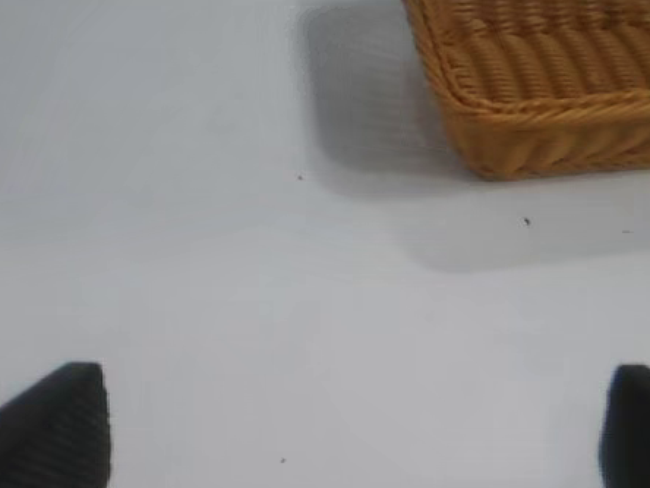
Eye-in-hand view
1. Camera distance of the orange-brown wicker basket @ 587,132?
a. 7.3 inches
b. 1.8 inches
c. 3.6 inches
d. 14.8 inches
d
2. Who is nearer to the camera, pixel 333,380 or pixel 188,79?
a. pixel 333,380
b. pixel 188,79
a
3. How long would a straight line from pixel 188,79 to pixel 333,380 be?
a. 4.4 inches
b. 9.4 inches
b
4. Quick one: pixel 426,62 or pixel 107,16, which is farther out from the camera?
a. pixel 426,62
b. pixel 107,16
b
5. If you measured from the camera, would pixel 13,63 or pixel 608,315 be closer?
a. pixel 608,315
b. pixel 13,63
a
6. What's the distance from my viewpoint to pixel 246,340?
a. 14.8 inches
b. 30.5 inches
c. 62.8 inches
a
